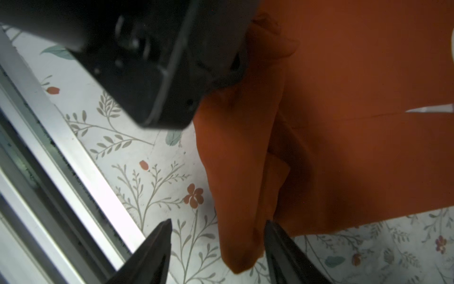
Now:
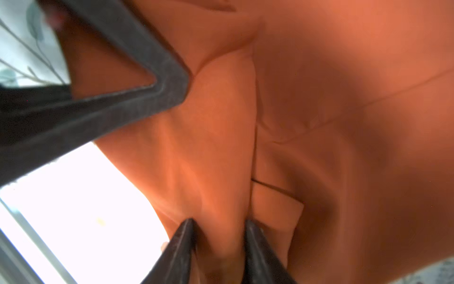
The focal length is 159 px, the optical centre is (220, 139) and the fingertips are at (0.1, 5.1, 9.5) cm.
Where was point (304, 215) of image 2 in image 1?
[290, 174]
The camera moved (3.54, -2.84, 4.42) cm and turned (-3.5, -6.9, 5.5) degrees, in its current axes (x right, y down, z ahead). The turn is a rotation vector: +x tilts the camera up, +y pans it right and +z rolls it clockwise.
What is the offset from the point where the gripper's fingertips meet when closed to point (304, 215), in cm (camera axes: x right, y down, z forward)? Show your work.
Same point in image 1: (290, 174)
Lens distortion: small
With the camera's turn undone = (290, 174) rotated by (3.5, 6.9, -5.5) degrees = (316, 158)
Disparity in y = 158 - 215 = -57 px
Pixels from centre = 158 - 139 = 19 px
Depth = (focal length * move down - pixels from centre * move ahead) / disparity = (159 * (-2.84) - 19 * 4.42) / (-57) = (-451.56 - 83.98) / (-57) = -535.54 / (-57) = 9.4 cm
Right of the camera ≈ 5.0 cm
Down from the camera ≈ 4.2 cm
Offset = (right, down, depth) - fingertips = (5.0, 4.2, 9.4) - (0.1, 5.1, 9.5) = (4.9, -0.9, -0.1) cm
Between the fingers? maybe
